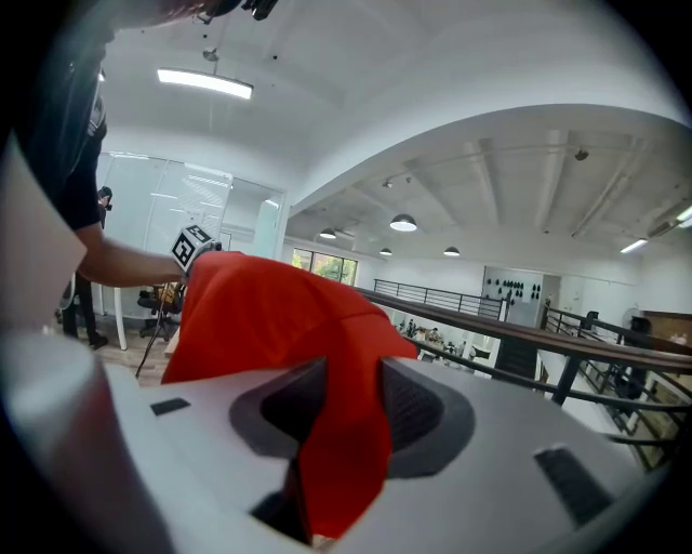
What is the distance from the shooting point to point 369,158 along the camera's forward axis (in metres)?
1.294

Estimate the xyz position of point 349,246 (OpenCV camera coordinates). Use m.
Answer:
(-0.050, -1.099, 6.165)

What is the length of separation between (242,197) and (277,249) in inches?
45.06

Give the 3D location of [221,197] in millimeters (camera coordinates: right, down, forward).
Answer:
(-2048, -1221, 2025)

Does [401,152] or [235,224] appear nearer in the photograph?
[401,152]

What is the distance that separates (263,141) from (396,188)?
11.024 feet

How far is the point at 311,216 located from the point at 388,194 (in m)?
2.791

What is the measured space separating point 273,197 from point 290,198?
351mm

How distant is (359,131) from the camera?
1513 mm

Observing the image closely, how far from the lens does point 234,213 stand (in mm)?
2408

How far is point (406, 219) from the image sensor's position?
2.933m

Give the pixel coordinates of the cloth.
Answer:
[261,315]

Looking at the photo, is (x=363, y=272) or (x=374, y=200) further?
(x=363, y=272)

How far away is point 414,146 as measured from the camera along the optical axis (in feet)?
3.366

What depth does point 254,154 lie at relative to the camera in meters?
2.237

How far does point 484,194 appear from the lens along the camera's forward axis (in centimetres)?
336.6

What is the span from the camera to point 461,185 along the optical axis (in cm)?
338.8
